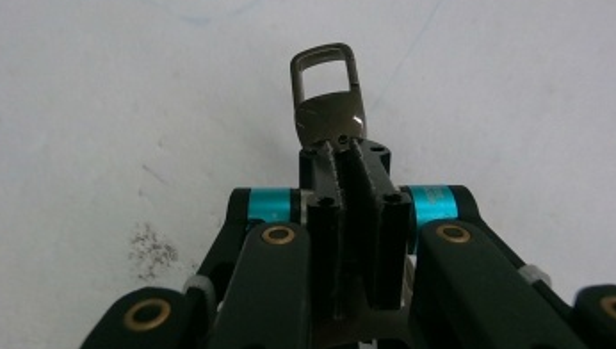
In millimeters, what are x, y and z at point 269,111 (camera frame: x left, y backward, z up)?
(16, -160, 26)

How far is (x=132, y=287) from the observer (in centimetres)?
13.9

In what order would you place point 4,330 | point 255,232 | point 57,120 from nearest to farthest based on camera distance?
1. point 255,232
2. point 4,330
3. point 57,120

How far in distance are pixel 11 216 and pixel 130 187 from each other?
45 millimetres

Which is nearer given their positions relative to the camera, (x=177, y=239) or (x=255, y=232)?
(x=255, y=232)

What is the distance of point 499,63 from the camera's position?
17.0 cm

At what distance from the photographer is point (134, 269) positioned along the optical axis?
0.140 meters

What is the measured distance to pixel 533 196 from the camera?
154 millimetres

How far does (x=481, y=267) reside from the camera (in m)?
0.065

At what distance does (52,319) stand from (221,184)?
0.245ft

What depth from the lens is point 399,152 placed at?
6.18 inches

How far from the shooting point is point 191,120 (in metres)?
0.157

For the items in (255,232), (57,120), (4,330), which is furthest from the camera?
(57,120)

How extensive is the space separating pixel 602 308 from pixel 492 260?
0.051 ft

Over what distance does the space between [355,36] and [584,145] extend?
106mm

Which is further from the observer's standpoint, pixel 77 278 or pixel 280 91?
pixel 280 91

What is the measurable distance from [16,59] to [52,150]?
0.048m

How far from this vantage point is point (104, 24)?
0.551ft

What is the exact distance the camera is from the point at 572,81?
0.169m

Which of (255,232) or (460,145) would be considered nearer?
(255,232)

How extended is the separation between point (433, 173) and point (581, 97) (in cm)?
7.7

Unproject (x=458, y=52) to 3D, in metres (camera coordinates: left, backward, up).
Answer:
(-0.067, -0.171, 0.054)

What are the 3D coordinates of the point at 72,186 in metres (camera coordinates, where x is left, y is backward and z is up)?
(0.092, -0.148, -0.004)
